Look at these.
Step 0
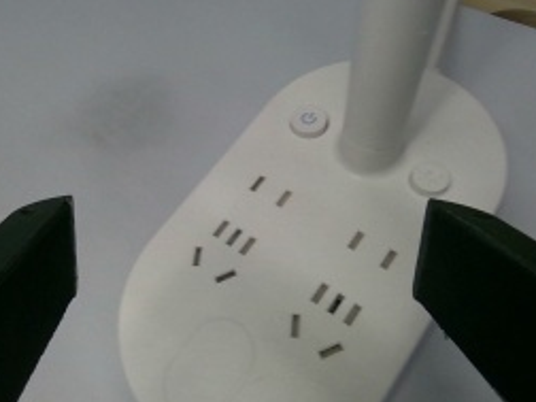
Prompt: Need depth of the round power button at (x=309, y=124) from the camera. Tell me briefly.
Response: 19.5 cm from the camera.

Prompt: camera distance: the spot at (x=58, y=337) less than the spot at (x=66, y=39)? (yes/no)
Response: Yes.

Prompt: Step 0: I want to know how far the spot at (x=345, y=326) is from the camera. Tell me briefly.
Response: The camera is 15.8 cm from the spot at (x=345, y=326).

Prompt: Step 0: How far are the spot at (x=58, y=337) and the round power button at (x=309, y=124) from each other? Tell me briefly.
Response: About 14.2 cm, straight-line.

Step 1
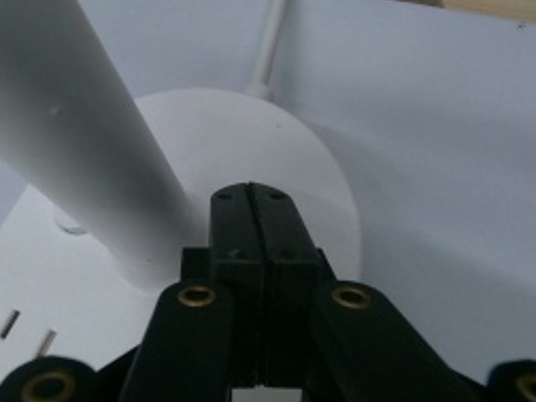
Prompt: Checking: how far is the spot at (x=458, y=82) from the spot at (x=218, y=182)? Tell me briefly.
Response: approx 9.2 cm

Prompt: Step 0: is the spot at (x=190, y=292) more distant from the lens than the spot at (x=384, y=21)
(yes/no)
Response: Yes.

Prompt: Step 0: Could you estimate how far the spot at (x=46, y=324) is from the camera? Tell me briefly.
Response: About 7.7 cm.

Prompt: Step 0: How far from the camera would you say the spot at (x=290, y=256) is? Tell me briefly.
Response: The depth is 17.1 cm.

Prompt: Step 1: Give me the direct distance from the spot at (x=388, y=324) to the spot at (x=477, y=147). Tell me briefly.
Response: Close to 10.4 cm.

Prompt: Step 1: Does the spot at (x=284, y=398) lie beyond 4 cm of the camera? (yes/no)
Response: Yes.

